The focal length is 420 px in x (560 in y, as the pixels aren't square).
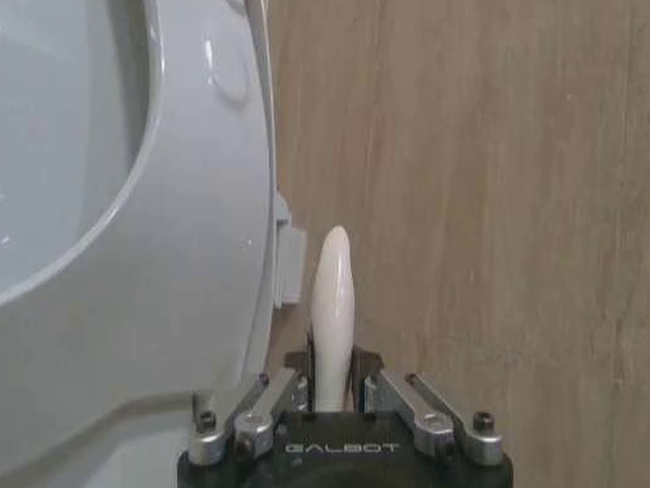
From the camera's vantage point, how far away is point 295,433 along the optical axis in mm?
135

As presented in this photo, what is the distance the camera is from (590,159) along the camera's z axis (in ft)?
1.397

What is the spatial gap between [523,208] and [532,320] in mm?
92

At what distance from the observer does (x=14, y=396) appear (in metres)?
0.178

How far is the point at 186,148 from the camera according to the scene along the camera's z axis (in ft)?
0.778

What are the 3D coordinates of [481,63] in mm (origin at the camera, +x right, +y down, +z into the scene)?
(190, -166, 508)

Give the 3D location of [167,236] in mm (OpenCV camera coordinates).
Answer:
(-88, -3, 227)

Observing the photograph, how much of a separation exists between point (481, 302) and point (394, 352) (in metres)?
0.120

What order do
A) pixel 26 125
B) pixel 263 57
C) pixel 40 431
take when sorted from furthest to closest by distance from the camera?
pixel 263 57 > pixel 26 125 > pixel 40 431

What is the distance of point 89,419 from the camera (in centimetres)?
20.6

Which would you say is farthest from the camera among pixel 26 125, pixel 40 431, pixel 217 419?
pixel 26 125

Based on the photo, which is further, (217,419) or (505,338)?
(505,338)

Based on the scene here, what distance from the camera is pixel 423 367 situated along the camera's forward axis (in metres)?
0.509

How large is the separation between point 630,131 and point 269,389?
0.423 m

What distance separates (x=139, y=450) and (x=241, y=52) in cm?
20.2

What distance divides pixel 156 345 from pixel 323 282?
0.324ft

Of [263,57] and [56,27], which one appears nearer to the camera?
[56,27]

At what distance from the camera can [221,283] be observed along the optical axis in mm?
257

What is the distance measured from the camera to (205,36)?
26.4 cm

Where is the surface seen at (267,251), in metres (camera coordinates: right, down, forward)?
(-0.041, 0.004, 0.289)

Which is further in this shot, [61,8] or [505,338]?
[505,338]

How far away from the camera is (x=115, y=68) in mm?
252

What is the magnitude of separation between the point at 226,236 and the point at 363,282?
345 mm
